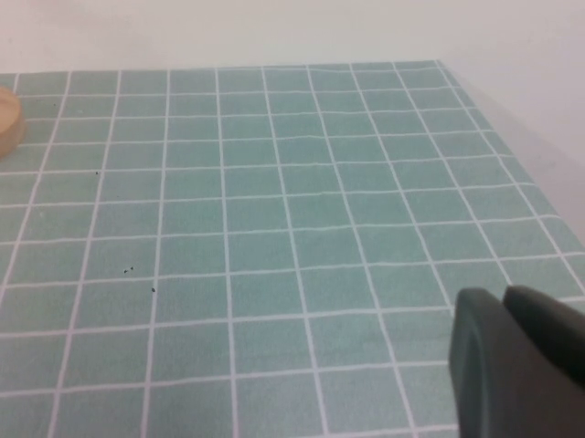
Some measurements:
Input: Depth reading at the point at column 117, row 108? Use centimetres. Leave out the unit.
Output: 48.0
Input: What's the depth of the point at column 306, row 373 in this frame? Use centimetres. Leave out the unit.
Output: 29.7
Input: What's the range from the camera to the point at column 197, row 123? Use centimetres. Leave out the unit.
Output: 46.9
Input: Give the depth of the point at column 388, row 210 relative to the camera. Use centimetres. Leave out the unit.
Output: 39.9
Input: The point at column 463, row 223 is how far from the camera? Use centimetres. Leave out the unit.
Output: 39.3
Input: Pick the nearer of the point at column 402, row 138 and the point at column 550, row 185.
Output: point at column 402, row 138
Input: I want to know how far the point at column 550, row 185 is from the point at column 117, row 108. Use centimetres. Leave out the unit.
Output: 50.6
